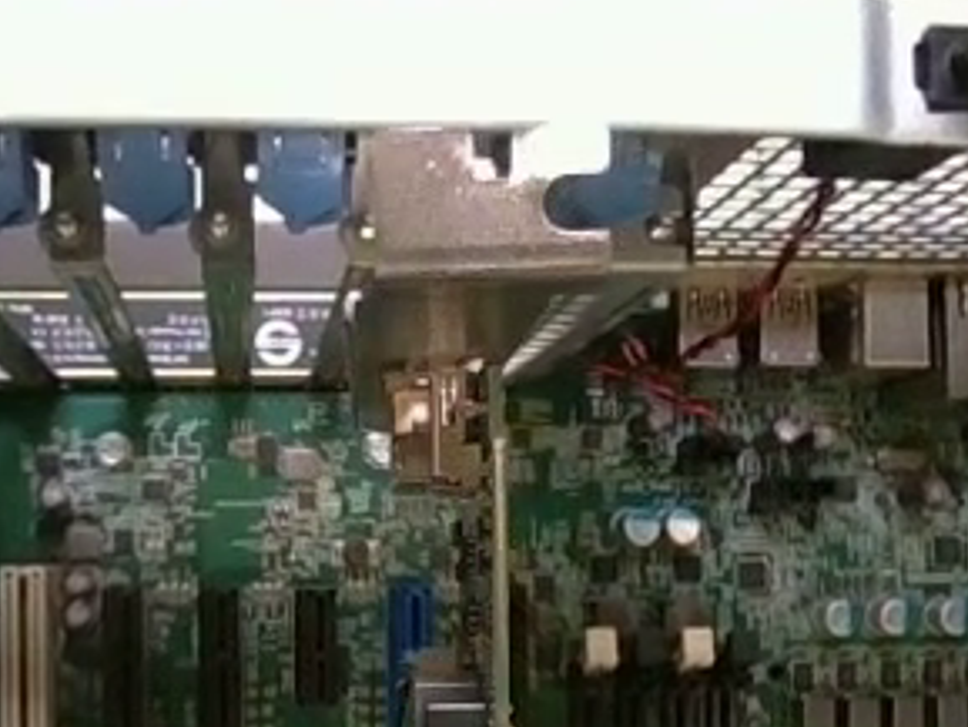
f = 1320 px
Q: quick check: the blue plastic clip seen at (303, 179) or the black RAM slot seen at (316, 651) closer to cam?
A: the blue plastic clip
